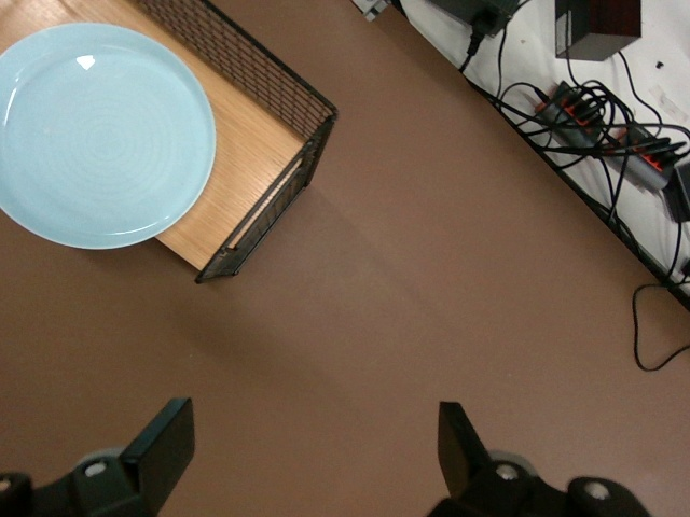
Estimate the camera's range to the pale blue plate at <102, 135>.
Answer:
350 mm
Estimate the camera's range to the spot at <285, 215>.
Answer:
540 mm
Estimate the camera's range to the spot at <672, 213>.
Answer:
630 mm
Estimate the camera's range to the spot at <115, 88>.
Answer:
350 mm
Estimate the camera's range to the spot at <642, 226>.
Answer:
625 mm
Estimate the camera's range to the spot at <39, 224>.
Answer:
337 mm
